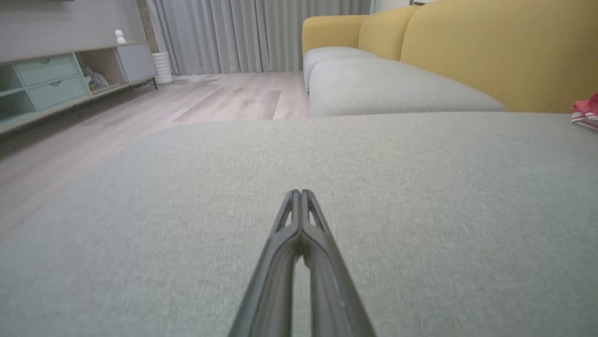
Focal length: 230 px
measured distance the surface at (x=420, y=15) to the surface at (x=387, y=244): 5.2 feet
sensor-to-surface at (x=420, y=15) distance: 4.1 feet
estimated depth of the surface at (x=83, y=162): 3.7 feet
depth at the surface at (x=387, y=244): 0.6 feet
the surface at (x=279, y=15) depth (from camera): 10.3 feet
point-to-point distance the surface at (x=226, y=89)–the surface at (x=356, y=40): 5.0 feet
the surface at (x=356, y=40) range from camera: 8.2 feet
the surface at (x=182, y=64) depth (from camera): 11.2 feet
